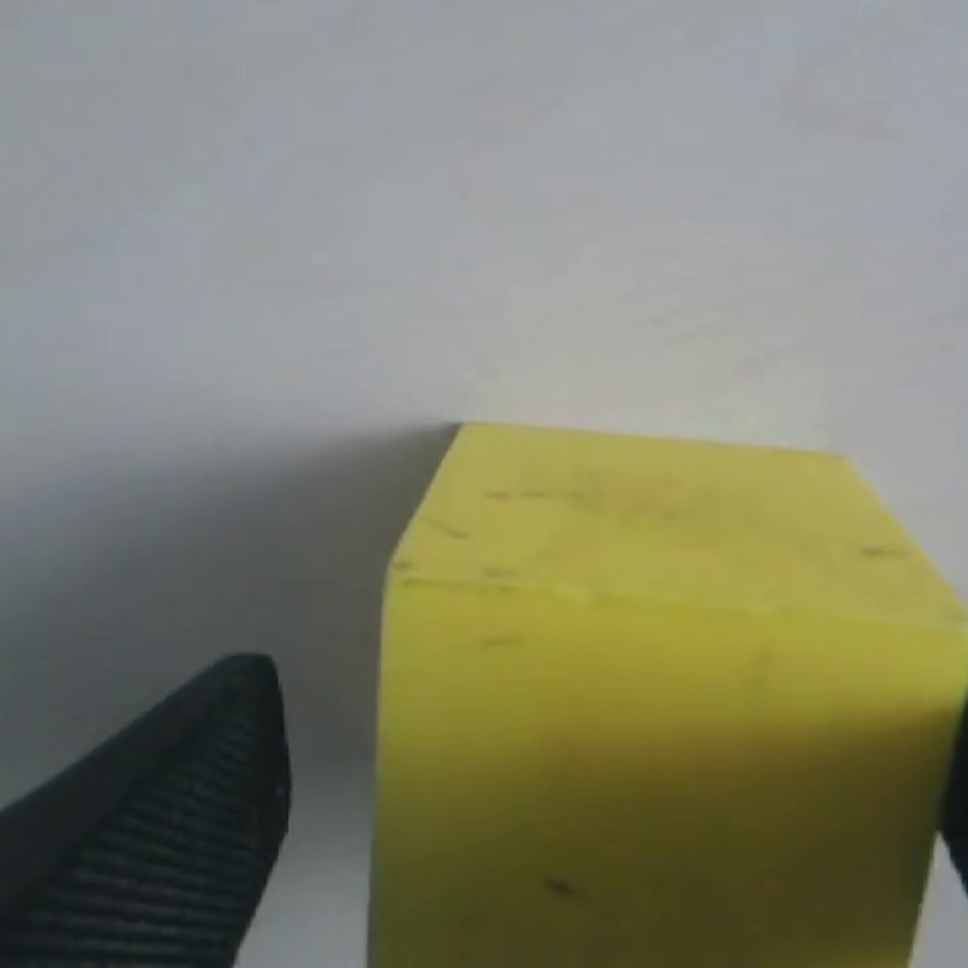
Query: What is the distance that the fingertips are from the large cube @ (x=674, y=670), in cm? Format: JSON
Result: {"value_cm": 2.2}
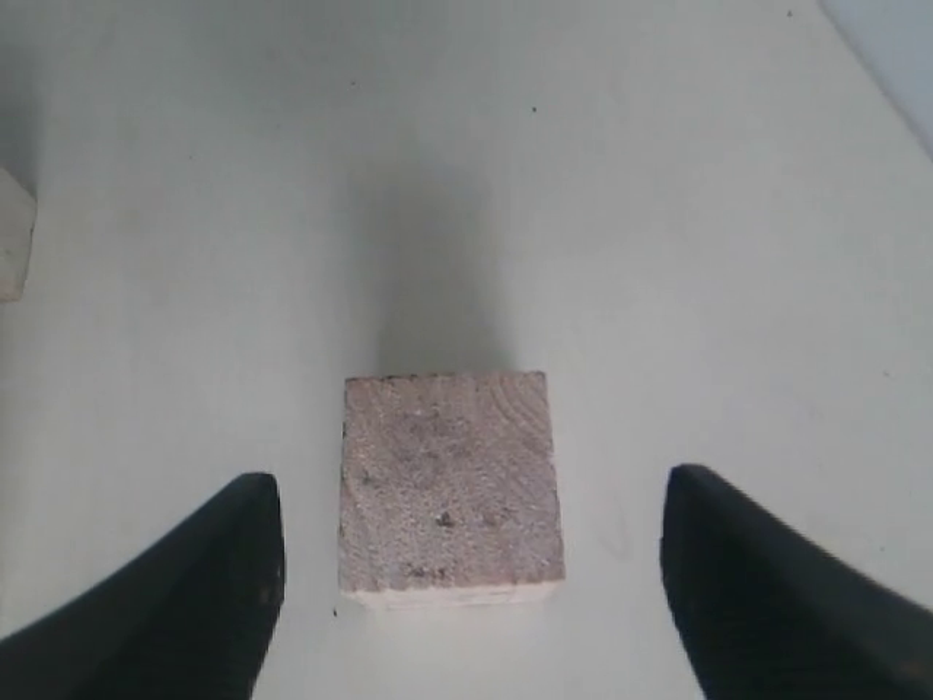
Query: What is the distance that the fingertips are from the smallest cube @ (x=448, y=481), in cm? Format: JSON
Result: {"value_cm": 5.0}
